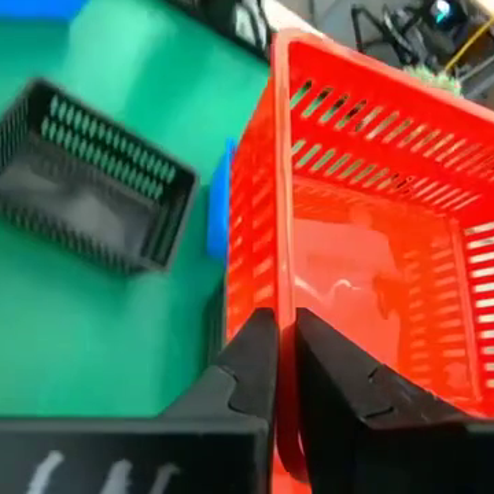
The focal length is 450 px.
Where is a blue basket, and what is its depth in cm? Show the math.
Pixel: (217, 203)
Endpoints: (215, 256), (223, 152)
Apparent size = sqrt((223 - 215)^2 + (256 - 152)^2) = 104 px
Real size ≈ 10.2 cm
Depth = focal length * real size / apparent size = 450 * 10.2 / 104 = 44.1 cm
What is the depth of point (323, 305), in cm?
16.6
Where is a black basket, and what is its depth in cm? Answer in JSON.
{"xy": [72, 177], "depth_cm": 37.7}
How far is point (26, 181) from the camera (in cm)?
35.3
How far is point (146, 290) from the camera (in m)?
0.37
